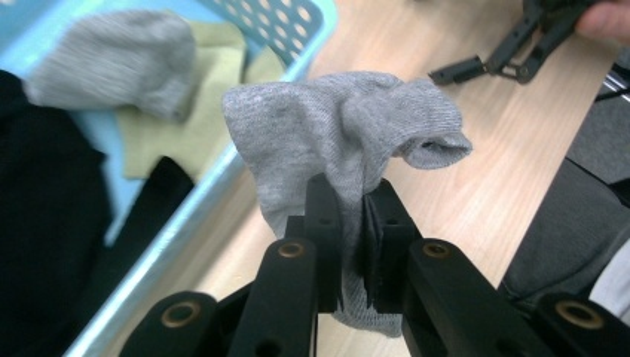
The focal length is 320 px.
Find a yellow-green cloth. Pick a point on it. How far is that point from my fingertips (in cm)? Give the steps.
Where the fingertips would meet: pixel (342, 200), depth ~ 11.4 cm
Yellow-green cloth: pixel (193, 140), depth ~ 23.3 cm
Forward = object depth - fingertip depth = 23.3 - 11.4 = 11.9 cm
Right of the fingertips ~ -9.7 cm
Down from the fingertips ~ -3.5 cm
Distance = sqrt(forward**2 + right**2 + down**2) = sqrt(11.9**2 + (-9.7)**2 + (-3.5)**2) = 15.7 cm
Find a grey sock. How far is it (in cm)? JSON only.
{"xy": [119, 63], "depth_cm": 18.4}
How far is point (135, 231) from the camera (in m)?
0.214
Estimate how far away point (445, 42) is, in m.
0.288
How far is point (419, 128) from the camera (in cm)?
9.4
